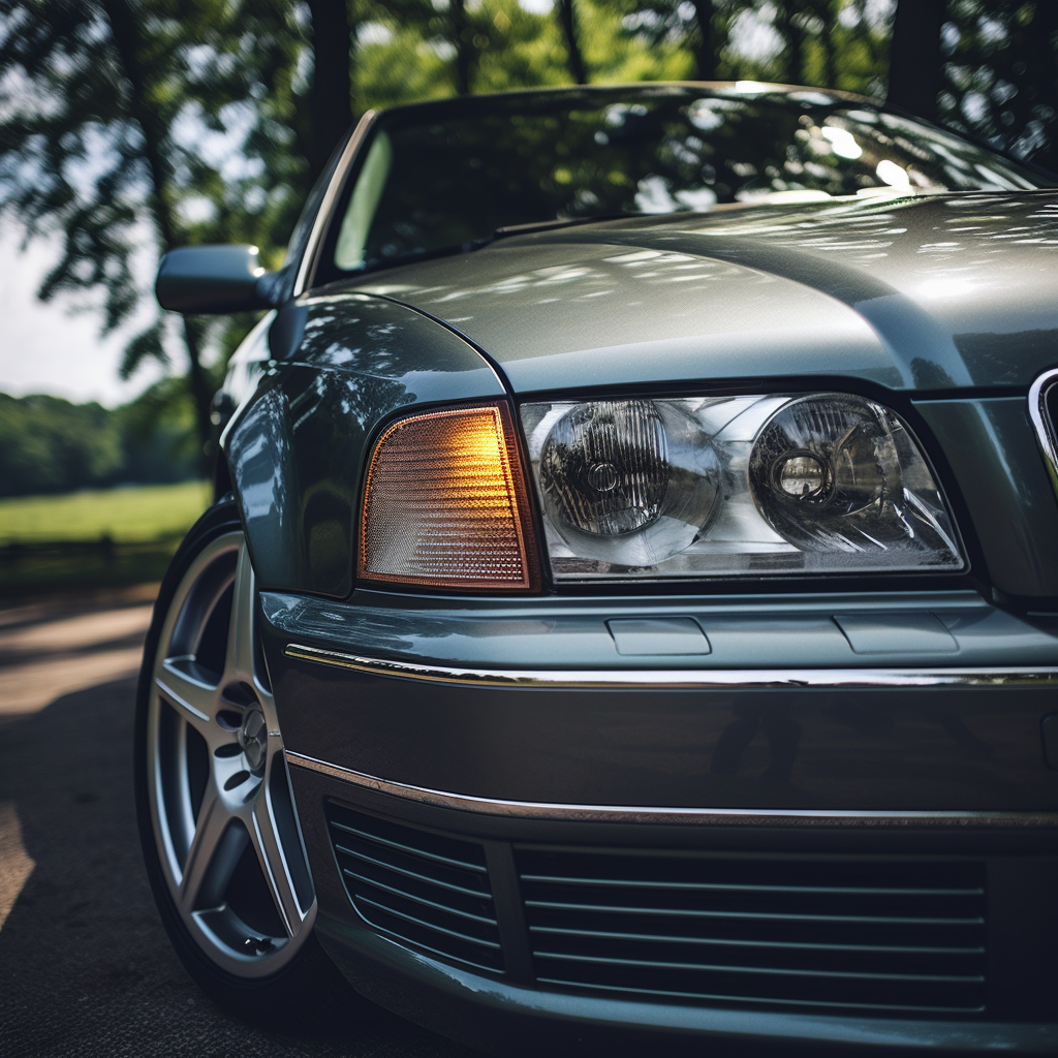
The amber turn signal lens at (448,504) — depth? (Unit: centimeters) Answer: 147.9 centimeters.
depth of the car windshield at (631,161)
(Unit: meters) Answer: 2.600 meters.
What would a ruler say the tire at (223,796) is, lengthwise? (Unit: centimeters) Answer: 62.8 centimeters.
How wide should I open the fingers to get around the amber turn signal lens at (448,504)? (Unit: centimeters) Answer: 17.3 centimeters.
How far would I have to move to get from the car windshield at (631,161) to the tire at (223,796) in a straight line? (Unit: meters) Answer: 1.358 meters.
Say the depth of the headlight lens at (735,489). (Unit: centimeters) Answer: 144.2 centimeters.
